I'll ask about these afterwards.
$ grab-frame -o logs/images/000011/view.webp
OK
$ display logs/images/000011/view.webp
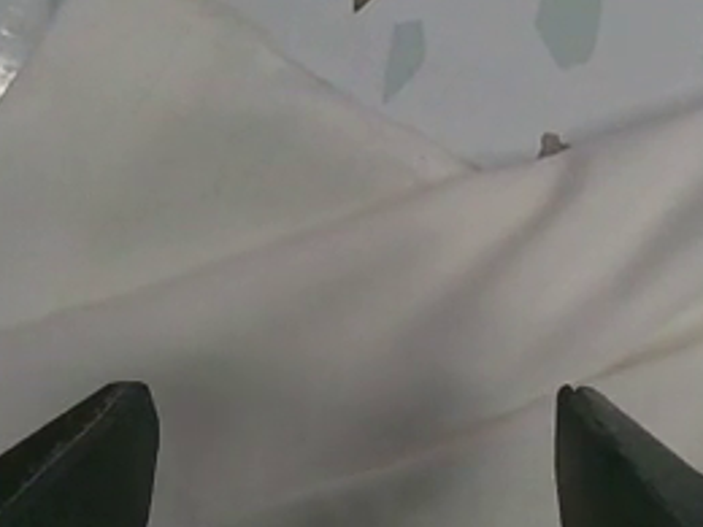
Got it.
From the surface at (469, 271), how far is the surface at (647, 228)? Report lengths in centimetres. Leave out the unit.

3.6

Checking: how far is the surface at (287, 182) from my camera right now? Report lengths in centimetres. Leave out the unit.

18.7

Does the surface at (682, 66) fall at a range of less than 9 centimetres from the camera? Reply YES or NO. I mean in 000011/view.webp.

NO

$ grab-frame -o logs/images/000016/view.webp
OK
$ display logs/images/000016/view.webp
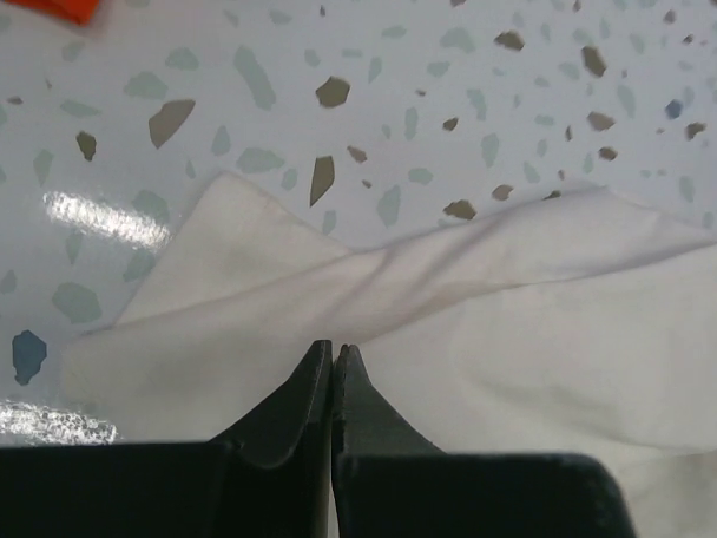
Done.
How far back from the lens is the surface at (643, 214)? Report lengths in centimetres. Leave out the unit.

25.4

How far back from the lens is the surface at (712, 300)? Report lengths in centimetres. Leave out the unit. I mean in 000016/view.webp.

23.3

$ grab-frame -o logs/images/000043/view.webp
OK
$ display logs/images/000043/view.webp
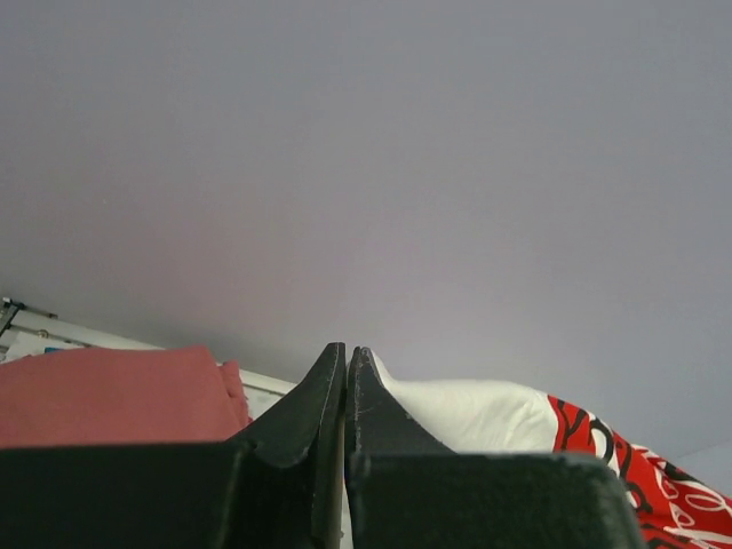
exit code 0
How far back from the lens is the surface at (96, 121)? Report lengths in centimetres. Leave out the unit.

36.5

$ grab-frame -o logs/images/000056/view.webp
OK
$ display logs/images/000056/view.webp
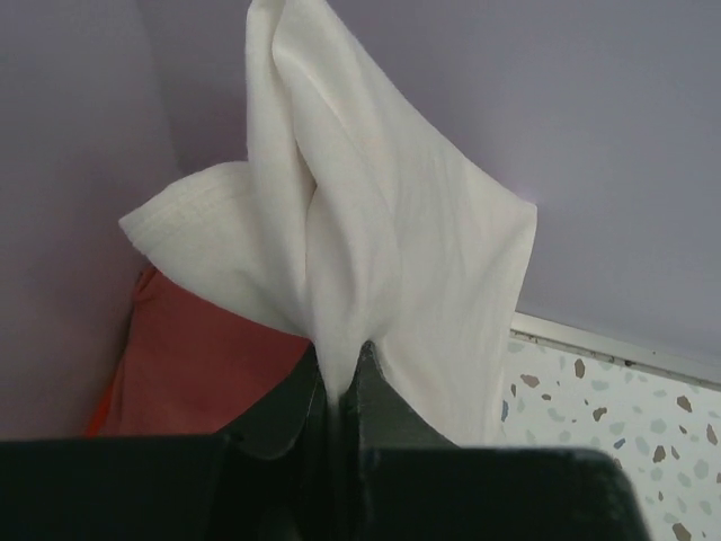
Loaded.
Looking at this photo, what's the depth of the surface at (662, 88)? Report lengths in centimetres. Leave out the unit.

20.7

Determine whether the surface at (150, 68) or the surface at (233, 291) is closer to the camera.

surface at (233, 291)

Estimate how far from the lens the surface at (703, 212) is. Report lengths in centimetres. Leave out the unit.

27.9

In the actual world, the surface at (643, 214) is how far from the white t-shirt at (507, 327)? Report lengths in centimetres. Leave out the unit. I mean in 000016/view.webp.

11.1

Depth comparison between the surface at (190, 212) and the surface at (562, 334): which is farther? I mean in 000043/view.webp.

surface at (562, 334)

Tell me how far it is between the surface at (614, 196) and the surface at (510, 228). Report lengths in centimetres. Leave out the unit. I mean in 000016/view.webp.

7.3

